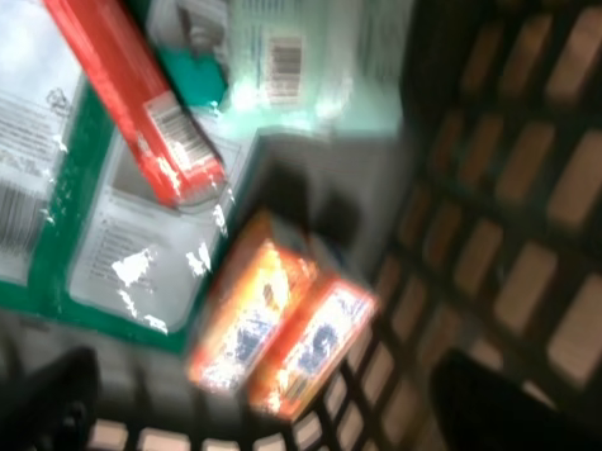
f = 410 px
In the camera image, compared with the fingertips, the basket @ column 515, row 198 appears higher.
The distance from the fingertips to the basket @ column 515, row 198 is 11.1 cm.
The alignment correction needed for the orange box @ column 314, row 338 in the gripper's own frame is 2.4 cm to the right and 5.4 cm down.
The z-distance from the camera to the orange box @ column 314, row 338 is 18.3 cm.
